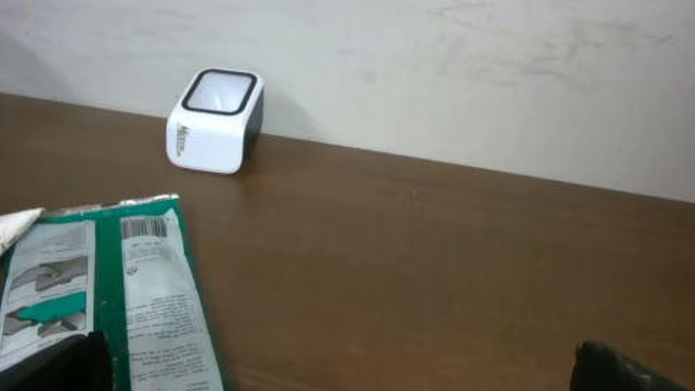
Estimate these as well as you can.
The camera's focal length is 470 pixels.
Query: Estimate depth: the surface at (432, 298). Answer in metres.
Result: ~0.385 m
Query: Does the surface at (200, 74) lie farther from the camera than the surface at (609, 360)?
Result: yes
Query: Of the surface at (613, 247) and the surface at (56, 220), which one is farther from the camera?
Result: the surface at (613, 247)
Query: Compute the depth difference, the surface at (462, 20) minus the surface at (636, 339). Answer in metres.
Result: ~0.173 m
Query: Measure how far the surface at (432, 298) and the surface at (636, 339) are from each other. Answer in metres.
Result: ~0.159 m
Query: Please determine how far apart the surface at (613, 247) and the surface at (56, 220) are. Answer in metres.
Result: ~0.540 m
